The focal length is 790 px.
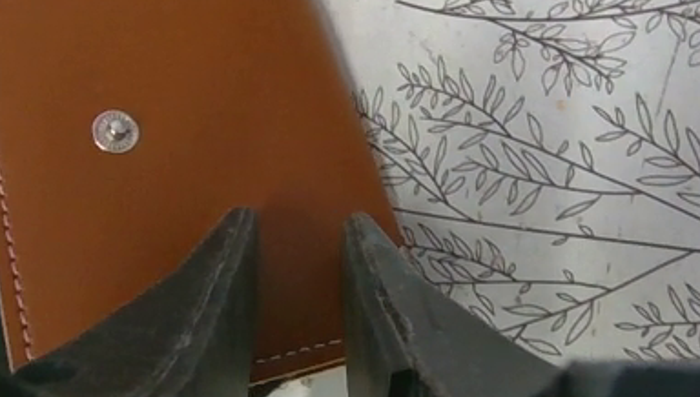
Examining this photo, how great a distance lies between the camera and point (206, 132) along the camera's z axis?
15.8 cm

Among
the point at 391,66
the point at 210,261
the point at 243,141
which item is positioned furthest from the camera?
the point at 391,66

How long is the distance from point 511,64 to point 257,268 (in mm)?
69

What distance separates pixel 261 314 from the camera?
0.494 feet

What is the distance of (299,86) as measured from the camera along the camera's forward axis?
0.169 m

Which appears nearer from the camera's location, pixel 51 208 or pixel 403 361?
pixel 403 361

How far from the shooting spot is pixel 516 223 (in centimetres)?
16.4

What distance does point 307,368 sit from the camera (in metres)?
0.151

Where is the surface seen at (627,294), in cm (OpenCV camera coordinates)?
(5.2, 1.8, 15.2)

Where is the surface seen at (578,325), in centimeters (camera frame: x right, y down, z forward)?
(4.3, 2.4, 15.6)

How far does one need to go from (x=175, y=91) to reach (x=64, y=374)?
0.093 meters

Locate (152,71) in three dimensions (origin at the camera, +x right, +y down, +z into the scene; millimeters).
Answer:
(-41, -26, 158)

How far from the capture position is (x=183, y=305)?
0.096 m

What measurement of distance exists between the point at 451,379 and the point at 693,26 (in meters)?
0.108

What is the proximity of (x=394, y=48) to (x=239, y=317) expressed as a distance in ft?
0.278

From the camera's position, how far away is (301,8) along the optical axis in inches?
7.02

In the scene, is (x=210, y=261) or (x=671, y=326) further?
(x=671, y=326)

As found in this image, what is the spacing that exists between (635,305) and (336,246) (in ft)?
0.187

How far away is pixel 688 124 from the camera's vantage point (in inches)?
5.93

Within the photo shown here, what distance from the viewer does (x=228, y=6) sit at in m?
0.170

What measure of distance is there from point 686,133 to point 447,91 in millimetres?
49

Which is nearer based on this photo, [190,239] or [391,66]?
[190,239]

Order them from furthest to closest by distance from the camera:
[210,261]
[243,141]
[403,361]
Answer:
1. [243,141]
2. [210,261]
3. [403,361]
